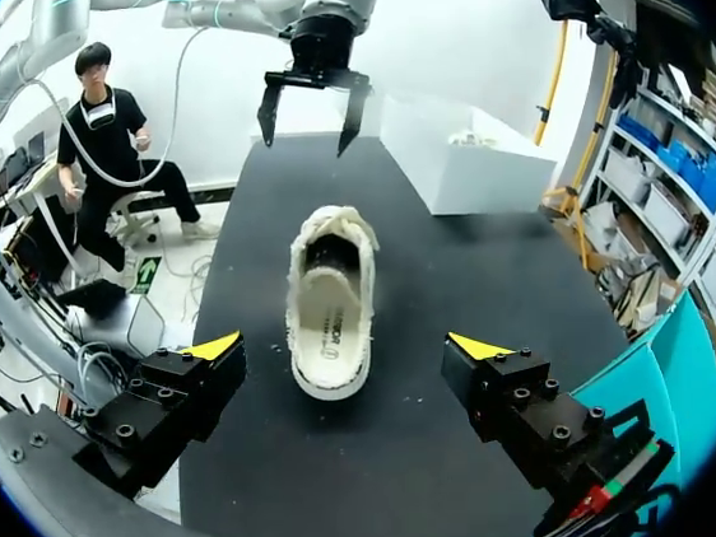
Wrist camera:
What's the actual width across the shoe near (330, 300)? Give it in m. 0.081 m
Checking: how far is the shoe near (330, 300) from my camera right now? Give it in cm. 27.2 cm
